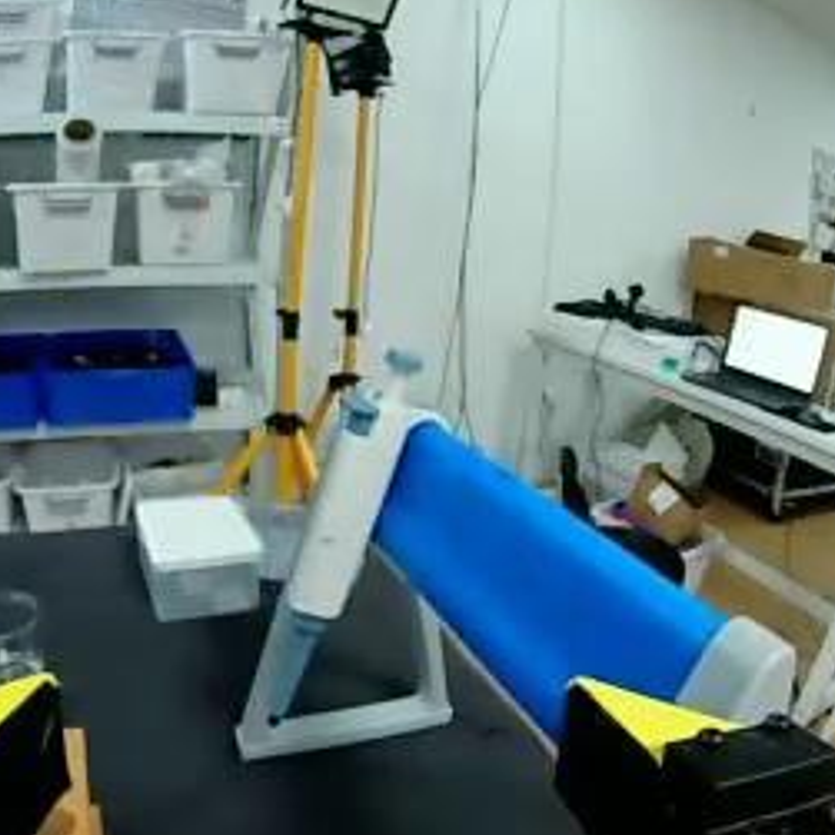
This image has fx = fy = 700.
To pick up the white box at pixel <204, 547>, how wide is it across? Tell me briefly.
I'd put it at 107mm.
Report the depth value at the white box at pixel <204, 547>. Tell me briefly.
Looks like 640mm.
